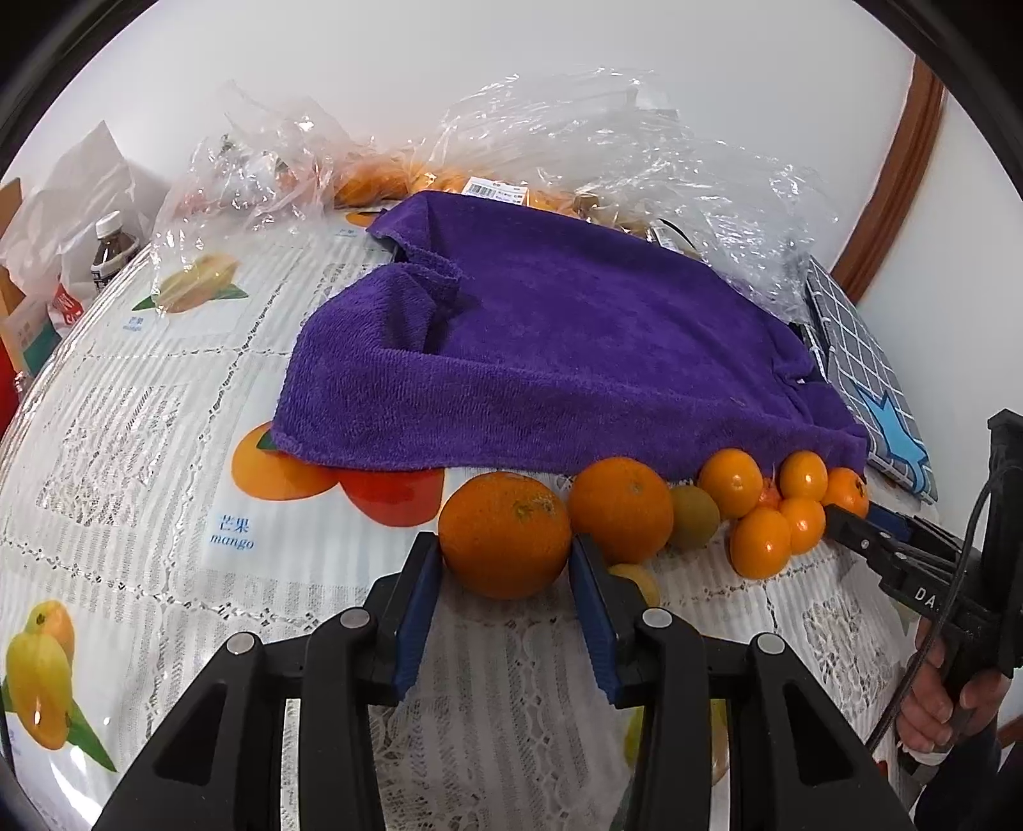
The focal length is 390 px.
Spin the picture half a turn in its own plane. Which side of the greenish fruit seen at 693,514 is the big orange seen at 504,530 on then, left or right?
Right

Suppose the robot is aiming for the big orange seen at 504,530 but is positioned above the greenish fruit seen at 693,514 by mistake. To fix this, should it move left or right?
Left

